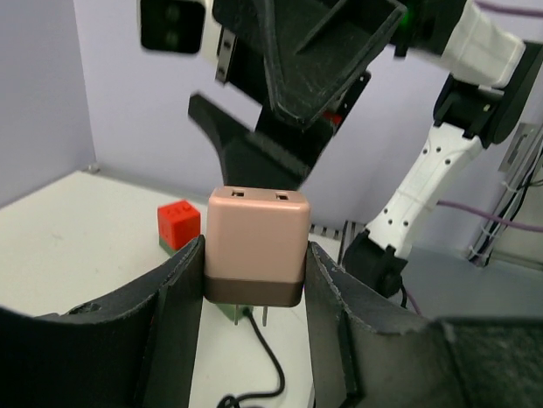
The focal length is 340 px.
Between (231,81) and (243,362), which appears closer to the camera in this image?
(231,81)

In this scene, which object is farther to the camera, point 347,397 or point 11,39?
point 11,39

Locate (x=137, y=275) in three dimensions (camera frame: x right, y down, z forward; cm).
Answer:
(-23.4, 12.5, 59.6)

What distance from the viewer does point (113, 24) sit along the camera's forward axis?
2.517 ft

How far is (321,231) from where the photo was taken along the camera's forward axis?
81.1 centimetres

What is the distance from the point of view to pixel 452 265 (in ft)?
2.419

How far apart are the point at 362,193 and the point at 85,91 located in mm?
734

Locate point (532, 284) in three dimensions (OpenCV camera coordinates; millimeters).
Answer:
(554, 171, 716)

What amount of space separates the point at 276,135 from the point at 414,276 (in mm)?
577

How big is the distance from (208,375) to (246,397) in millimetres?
62

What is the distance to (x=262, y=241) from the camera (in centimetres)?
12.8

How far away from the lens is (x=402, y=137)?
71.2 cm

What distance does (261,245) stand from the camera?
128 millimetres

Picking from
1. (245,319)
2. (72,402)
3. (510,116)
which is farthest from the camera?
(245,319)

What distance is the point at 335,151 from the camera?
30.09 inches

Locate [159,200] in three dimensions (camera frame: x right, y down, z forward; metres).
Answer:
(-0.267, -0.007, 0.816)

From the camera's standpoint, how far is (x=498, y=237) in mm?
723

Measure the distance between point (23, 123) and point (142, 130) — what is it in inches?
9.91

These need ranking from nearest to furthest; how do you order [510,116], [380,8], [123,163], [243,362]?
[380,8] → [510,116] → [243,362] → [123,163]

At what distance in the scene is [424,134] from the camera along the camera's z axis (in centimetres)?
69.8

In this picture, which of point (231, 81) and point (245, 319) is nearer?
point (231, 81)

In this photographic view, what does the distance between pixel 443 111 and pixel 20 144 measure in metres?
0.816

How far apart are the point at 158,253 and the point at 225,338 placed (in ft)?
0.760
